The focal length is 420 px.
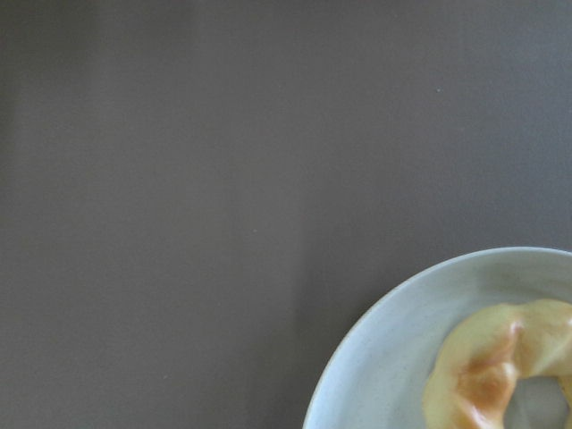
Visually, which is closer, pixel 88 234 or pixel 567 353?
pixel 567 353

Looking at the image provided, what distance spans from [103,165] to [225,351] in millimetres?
116

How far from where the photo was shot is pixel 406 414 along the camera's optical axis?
20.3cm

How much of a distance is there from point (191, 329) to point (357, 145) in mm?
129

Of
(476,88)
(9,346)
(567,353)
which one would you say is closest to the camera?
(567,353)

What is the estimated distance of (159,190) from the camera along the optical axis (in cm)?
21.8

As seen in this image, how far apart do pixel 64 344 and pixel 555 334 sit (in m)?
0.232

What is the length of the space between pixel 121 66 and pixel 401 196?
167 mm

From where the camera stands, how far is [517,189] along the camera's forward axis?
0.223m

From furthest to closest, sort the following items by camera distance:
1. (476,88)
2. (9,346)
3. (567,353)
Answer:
(476,88), (9,346), (567,353)

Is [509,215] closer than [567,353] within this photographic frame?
No

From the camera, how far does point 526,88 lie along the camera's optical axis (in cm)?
23.0

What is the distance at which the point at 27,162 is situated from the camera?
0.218 metres

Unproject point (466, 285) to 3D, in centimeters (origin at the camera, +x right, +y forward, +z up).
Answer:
(8.8, 20.3, -3.4)

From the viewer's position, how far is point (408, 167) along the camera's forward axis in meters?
0.223

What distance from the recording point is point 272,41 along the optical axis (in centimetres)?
23.0

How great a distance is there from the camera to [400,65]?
230mm

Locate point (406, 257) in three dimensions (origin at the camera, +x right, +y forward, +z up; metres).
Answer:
(0.063, 0.217, -0.021)

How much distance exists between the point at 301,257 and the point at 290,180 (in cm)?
4.2

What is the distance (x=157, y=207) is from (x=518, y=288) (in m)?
0.186

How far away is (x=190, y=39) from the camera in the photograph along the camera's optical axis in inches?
9.00

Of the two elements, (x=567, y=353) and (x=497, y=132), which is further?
(x=497, y=132)

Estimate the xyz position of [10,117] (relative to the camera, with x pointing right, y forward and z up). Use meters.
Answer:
(-0.147, 0.221, 0.053)
